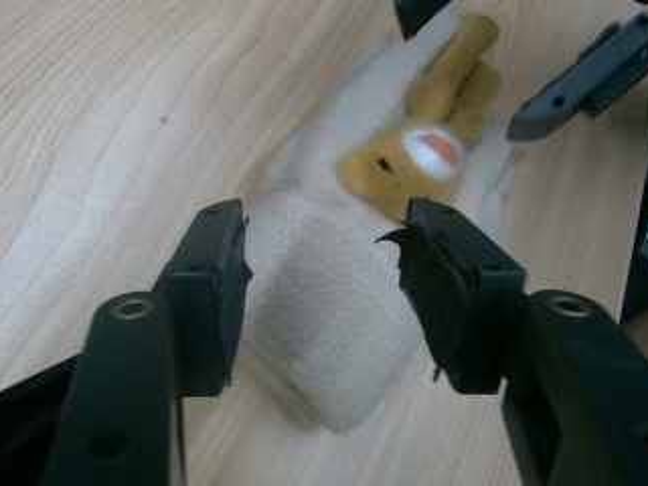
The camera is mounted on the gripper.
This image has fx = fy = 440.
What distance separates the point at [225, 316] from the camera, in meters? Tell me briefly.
I'd estimate 0.079 metres.
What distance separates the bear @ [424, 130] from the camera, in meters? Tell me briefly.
I'd estimate 0.153 metres.
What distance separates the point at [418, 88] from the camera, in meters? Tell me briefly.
I'd estimate 0.184 metres.
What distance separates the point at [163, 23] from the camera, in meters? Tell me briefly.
I'd estimate 0.212 metres.
